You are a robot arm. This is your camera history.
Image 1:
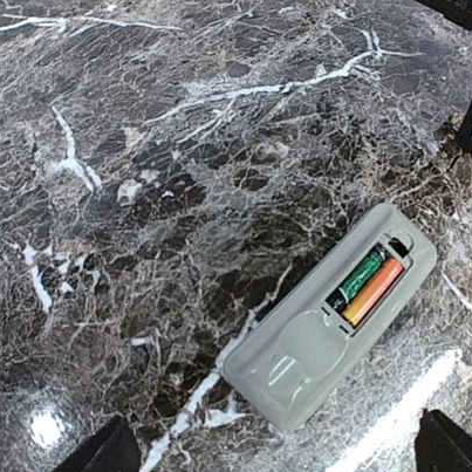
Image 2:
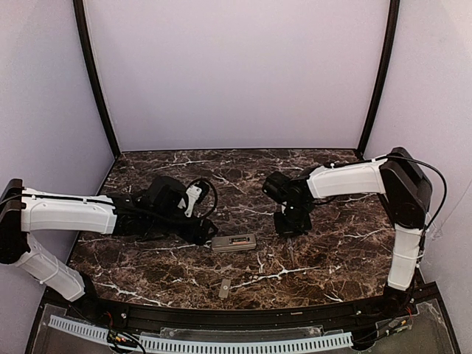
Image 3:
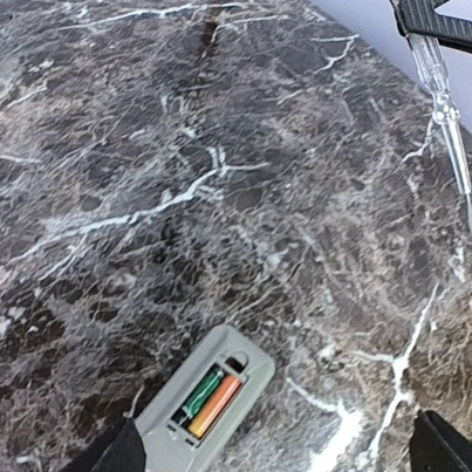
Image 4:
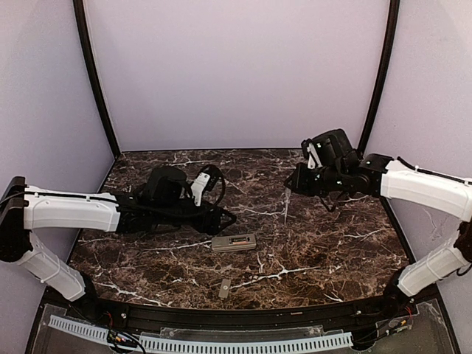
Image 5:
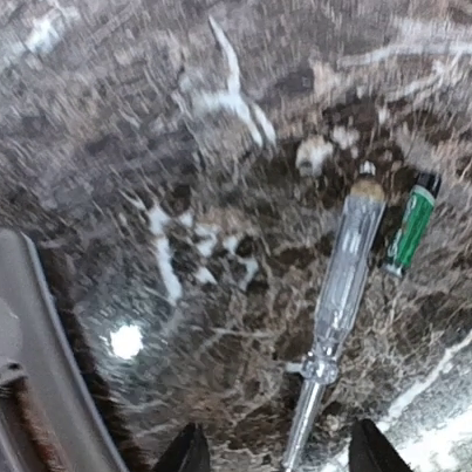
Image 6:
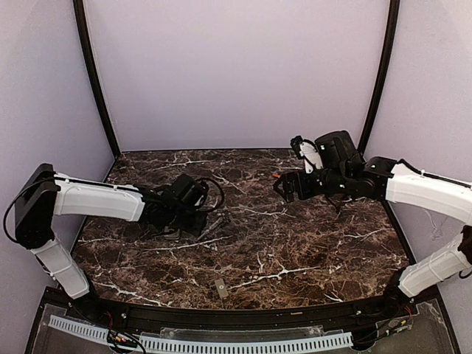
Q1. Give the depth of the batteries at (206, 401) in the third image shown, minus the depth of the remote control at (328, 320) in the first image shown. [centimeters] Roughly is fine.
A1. 3

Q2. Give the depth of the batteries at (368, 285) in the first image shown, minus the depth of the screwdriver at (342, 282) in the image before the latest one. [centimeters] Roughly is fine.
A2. 5

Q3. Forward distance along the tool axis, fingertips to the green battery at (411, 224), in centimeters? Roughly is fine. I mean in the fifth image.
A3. 7

